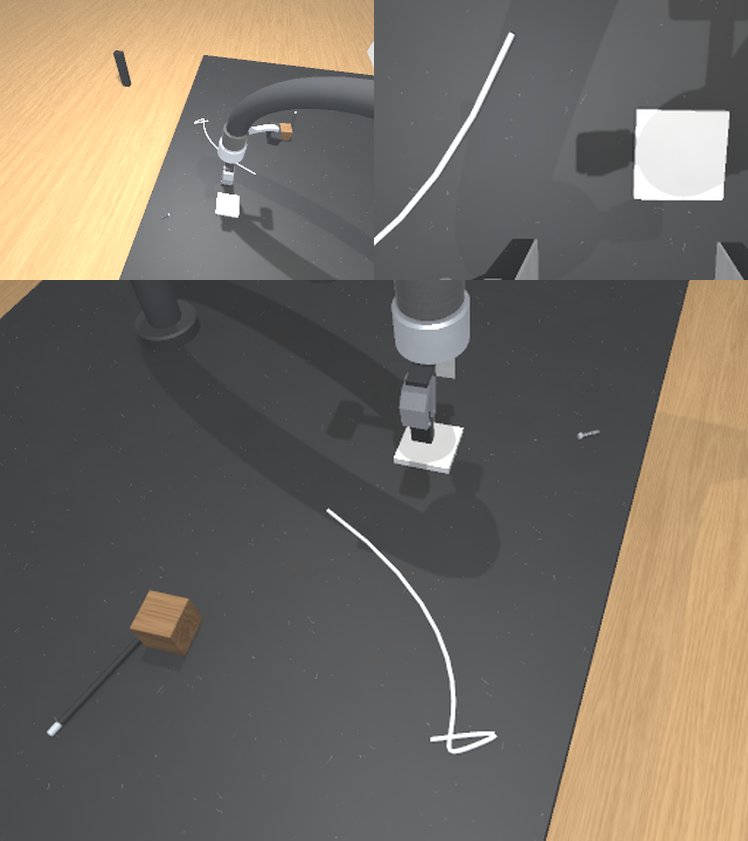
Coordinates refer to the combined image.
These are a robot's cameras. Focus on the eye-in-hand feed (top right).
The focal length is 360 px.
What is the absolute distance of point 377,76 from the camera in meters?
0.268

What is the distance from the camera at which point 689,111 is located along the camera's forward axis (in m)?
0.239

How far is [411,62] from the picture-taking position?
0.863 feet

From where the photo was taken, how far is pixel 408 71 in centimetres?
26.5

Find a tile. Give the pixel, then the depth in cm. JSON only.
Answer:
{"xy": [680, 154], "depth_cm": 24.5}

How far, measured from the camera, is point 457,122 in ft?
0.879

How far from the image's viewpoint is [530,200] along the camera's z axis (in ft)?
0.897

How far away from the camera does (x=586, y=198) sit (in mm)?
268

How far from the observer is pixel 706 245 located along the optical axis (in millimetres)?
265
